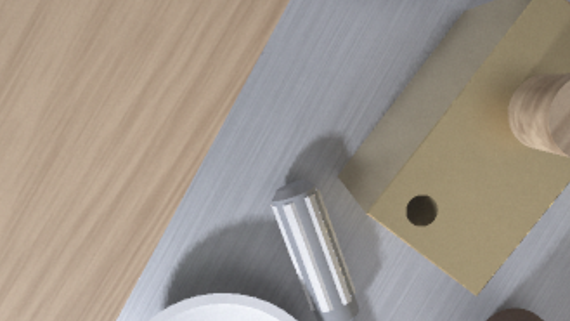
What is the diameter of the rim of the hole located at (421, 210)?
~10 mm
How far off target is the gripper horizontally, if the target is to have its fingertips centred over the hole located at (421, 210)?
~45 mm
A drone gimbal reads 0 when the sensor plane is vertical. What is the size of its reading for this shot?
~83°
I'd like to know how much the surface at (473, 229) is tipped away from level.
~0°
